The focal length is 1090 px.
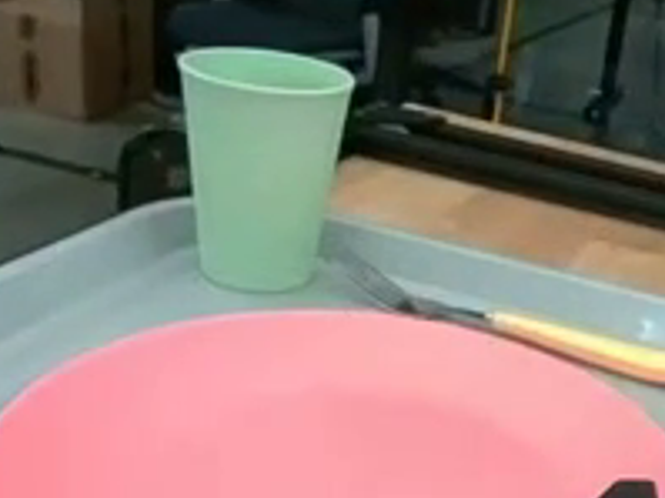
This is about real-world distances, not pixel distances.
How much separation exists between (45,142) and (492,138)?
240.4 centimetres

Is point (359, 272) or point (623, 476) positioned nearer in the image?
point (623, 476)

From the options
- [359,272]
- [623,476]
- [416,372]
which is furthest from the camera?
[359,272]

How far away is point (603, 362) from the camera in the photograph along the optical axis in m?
0.544

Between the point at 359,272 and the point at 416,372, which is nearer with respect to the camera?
the point at 416,372

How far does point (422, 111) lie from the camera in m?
0.876

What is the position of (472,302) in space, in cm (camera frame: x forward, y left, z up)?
(61.8, -8.1, -3.0)

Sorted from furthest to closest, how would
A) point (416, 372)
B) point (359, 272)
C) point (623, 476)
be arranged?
point (359, 272) → point (416, 372) → point (623, 476)

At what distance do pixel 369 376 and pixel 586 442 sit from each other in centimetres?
10.5

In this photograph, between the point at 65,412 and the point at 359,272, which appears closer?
the point at 65,412

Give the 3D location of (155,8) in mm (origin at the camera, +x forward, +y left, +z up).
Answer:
(3243, 455, 654)

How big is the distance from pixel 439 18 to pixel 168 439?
195.2 cm

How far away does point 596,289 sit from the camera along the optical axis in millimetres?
590

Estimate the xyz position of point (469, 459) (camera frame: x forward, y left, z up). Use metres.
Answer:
(0.443, -0.056, -0.087)

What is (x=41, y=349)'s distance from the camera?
1.692ft

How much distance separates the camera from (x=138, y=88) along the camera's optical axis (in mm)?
3294

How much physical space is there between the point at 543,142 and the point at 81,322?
1.382 feet

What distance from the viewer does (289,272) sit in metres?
0.611

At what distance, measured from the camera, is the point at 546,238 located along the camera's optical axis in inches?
28.03

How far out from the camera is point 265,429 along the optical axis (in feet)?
1.483

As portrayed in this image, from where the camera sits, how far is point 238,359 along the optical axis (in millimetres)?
495

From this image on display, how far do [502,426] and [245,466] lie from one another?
4.42 inches

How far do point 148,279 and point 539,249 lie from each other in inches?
9.59
